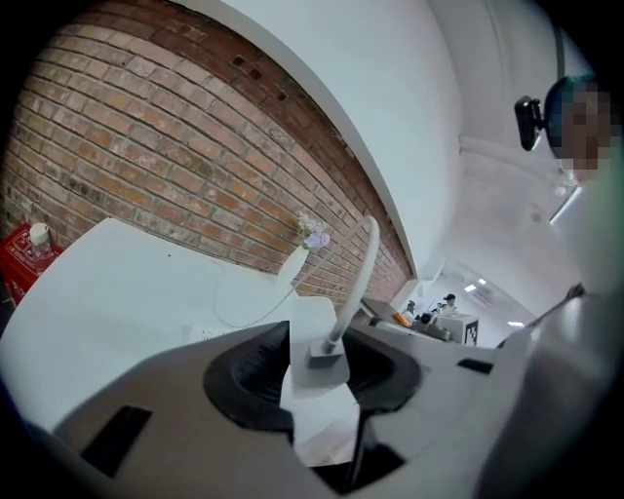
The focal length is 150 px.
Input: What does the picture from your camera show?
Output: It shows a wide, tilted view of a room with a white table against a wall, a white vase of flowers, a white cable rising from a plug-like block near the gripper, and a person partly visible at the right.
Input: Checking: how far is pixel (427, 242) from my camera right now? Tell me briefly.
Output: That's 141.6 cm.
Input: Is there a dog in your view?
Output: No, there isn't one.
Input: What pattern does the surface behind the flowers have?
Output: It has a pattern of reddish-brown bricks with lighter mortar lines.
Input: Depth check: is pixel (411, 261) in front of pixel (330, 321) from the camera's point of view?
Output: no
